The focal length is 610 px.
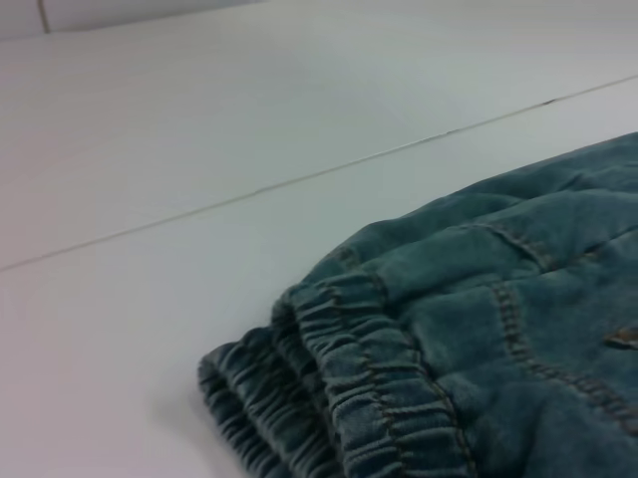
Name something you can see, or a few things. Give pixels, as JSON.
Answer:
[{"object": "gathered band", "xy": [339, 399]}]

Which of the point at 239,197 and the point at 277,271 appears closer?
the point at 277,271

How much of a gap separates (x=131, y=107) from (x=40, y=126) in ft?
0.263

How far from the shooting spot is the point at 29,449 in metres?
0.239

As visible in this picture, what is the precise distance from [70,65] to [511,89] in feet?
1.566

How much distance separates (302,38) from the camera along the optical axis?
29.56 inches

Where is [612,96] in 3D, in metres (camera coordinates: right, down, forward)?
(0.263, -0.128, 0.538)

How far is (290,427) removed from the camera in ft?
0.714

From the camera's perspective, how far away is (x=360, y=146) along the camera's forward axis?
470 mm

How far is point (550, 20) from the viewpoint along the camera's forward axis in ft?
2.523

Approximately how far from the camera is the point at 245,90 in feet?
1.958

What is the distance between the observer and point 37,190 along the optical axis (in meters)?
0.430

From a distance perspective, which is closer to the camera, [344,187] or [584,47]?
[344,187]

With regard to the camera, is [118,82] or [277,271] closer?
[277,271]

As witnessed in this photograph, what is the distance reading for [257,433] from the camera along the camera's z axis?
22.6 cm

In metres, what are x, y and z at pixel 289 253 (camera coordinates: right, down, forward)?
(-0.013, 0.007, 0.347)

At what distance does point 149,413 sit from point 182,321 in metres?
0.059

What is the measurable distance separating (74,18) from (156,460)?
2.462ft
